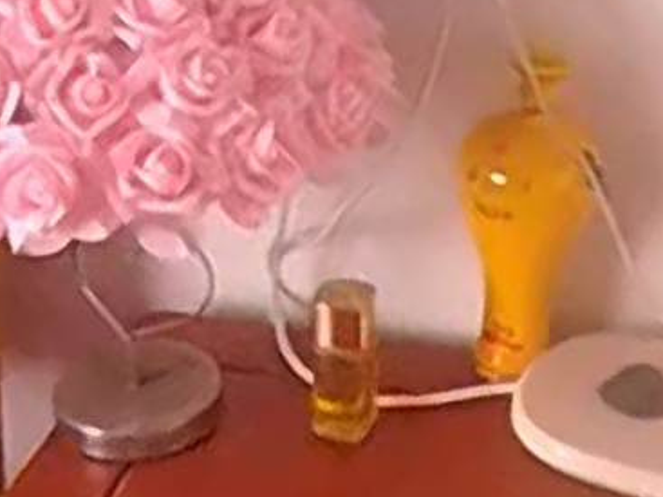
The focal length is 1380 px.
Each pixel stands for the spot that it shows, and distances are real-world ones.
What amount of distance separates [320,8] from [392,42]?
0.198 m

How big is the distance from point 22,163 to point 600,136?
17.36 inches

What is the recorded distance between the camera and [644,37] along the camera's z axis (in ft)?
3.145

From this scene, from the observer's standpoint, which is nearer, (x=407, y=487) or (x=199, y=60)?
(x=199, y=60)

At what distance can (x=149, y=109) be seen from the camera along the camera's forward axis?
2.419 ft

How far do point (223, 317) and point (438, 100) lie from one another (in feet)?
0.815

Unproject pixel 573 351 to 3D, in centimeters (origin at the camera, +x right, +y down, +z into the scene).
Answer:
(17.4, 7.4, 98.7)

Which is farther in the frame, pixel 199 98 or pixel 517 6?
pixel 517 6

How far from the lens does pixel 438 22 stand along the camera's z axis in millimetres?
974

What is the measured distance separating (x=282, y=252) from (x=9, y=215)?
1.231 feet

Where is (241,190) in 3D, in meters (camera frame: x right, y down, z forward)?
(-0.048, -0.031, 0.743)

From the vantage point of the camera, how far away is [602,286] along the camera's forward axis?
1054mm

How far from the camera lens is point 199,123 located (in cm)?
74.2

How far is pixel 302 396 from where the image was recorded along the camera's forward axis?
1.018m

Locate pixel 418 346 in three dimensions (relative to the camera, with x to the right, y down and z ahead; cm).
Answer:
(6.5, 7.3, 103.8)

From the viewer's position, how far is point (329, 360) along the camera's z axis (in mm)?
944

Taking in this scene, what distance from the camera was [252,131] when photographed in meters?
0.755

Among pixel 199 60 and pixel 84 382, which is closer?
pixel 199 60

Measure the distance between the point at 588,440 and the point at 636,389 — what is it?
1.99 inches

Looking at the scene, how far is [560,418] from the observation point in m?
0.955

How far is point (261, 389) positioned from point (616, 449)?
0.257 metres
